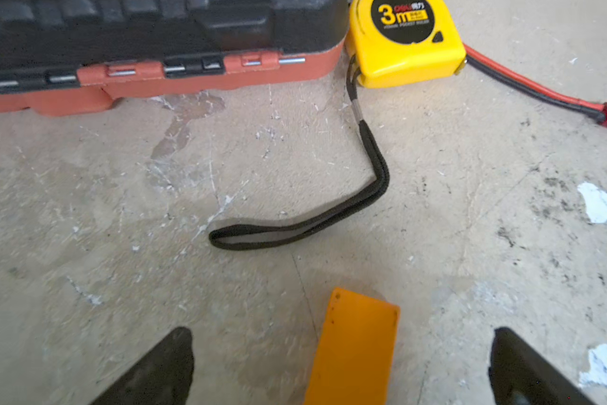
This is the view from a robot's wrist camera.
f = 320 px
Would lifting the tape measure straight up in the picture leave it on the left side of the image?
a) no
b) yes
a
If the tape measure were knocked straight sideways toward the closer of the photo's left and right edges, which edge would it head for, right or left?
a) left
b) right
b
